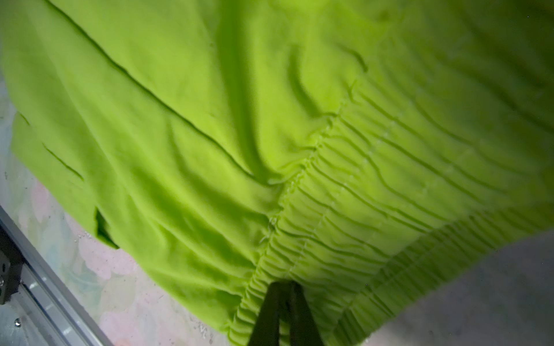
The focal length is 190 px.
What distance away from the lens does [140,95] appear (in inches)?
3.72

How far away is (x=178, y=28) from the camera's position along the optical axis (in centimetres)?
8.2

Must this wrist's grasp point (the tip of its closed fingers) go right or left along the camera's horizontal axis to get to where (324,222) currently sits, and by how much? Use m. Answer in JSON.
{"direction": "right", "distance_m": 0.019}

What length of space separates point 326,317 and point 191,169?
0.308ft

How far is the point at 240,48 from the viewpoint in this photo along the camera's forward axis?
78 mm

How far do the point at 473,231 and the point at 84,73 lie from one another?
198 mm

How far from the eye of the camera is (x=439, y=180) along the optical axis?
75mm

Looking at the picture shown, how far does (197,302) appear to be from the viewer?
119mm

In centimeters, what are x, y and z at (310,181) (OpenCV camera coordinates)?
(1.2, 0.1, 8.2)

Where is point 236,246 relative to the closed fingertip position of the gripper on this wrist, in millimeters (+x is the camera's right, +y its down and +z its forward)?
(-24, -17, 11)

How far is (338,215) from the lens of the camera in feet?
0.271

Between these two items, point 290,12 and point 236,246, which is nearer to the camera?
point 290,12

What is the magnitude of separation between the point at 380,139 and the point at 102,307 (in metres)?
0.264

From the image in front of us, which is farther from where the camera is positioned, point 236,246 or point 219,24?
point 236,246

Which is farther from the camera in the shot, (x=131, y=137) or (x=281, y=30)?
(x=131, y=137)

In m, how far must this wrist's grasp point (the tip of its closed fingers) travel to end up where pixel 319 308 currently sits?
0.020

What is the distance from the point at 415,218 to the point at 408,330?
0.201ft

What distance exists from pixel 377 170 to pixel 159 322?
195 mm

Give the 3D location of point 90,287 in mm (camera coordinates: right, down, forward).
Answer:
(-183, 95, 185)

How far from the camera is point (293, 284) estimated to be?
0.295ft

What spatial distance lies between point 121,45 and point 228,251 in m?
0.107

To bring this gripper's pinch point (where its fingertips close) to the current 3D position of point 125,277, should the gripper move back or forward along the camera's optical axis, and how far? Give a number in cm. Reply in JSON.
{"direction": "forward", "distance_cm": 7.3}

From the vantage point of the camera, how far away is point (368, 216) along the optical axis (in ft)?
0.264

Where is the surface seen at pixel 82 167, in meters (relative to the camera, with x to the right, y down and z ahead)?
(-0.144, -0.009, 0.140)

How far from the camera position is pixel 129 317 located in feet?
0.558
